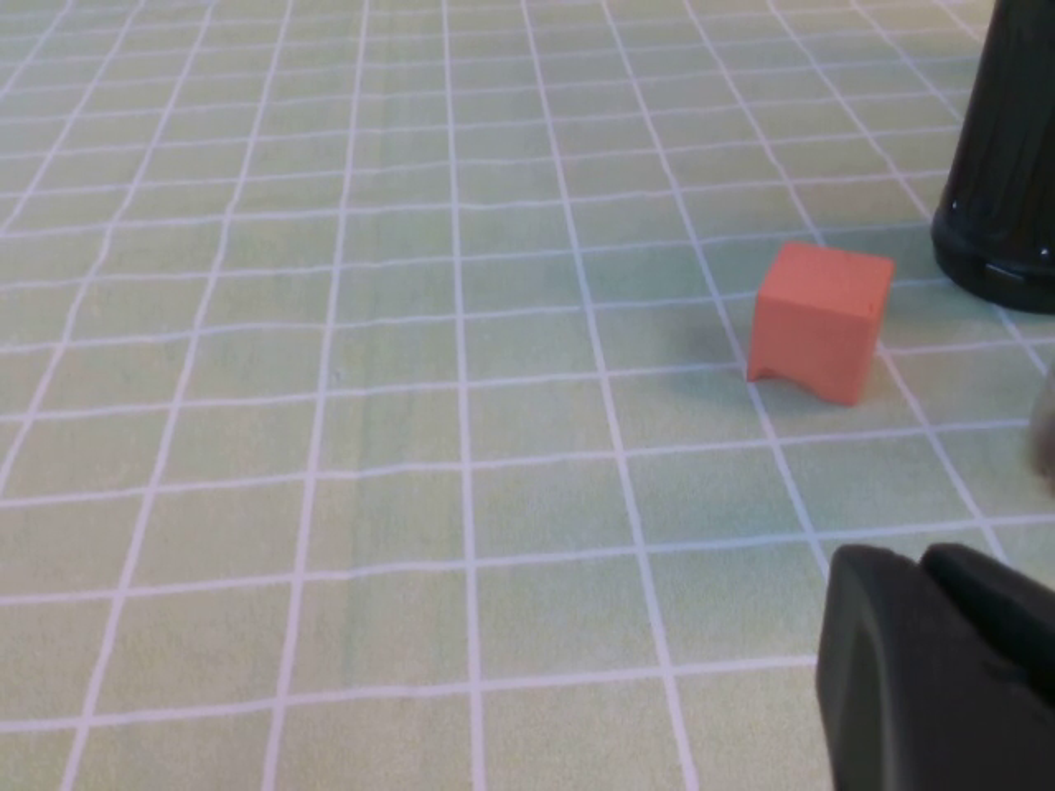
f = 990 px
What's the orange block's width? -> 3.7 cm
